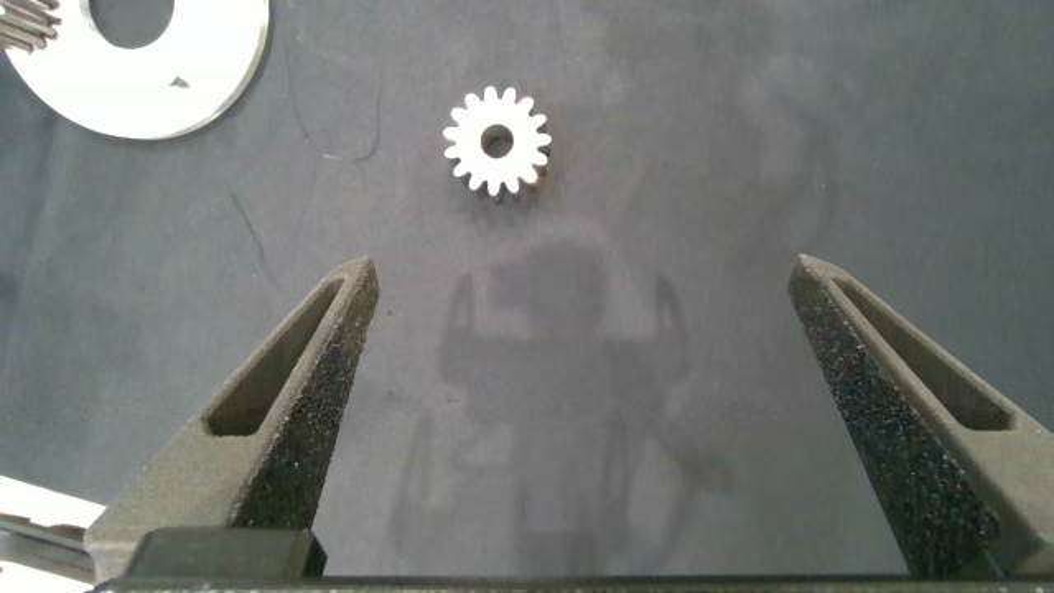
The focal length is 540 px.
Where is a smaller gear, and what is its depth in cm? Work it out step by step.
Position in the image: (499, 149)
Opposite edges: (455, 123), (548, 163)
Size in pixels = sqrt((548 - 455)^2 + (163 - 123)^2) = 101 px
Real size: about 4.7 cm
Depth = focal length * real size / size in pixels = 540 * 4.7 / 101 = 25.1 cm
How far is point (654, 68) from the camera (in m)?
0.272
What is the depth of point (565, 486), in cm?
29.4
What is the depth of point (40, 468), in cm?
30.5
